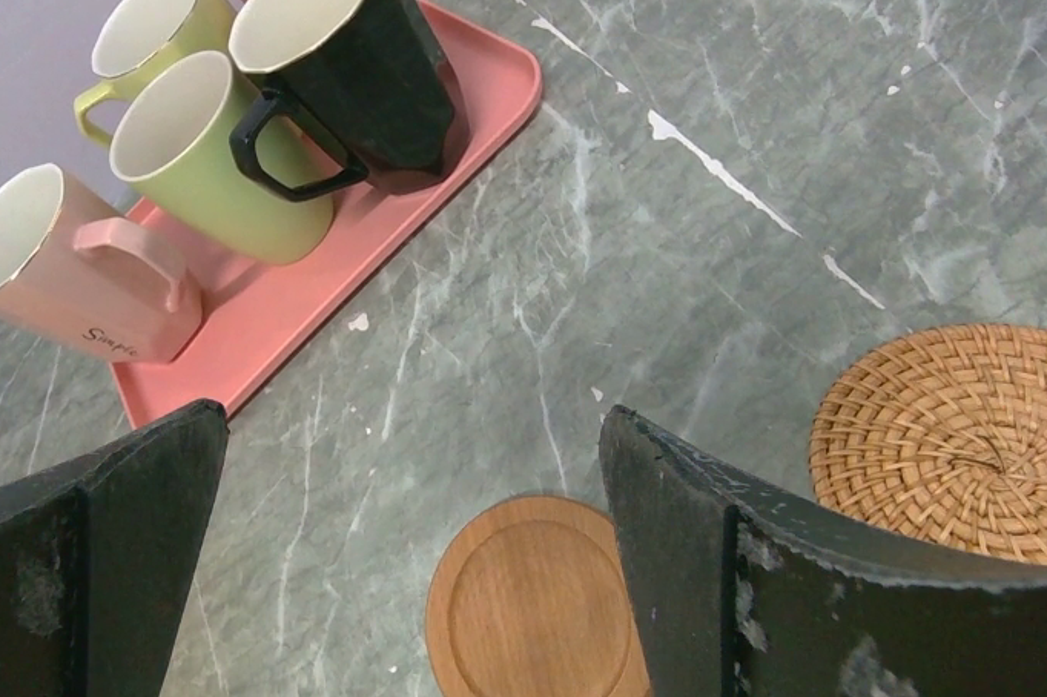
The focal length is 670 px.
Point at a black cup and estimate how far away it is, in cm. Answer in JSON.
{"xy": [335, 48], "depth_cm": 27.5}
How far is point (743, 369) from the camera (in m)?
0.25
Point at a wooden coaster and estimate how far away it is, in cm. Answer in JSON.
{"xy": [530, 630], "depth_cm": 23.8}
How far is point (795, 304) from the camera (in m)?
0.25
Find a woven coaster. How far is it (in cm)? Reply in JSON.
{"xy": [951, 427], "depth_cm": 20.6}
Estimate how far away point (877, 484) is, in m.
0.21
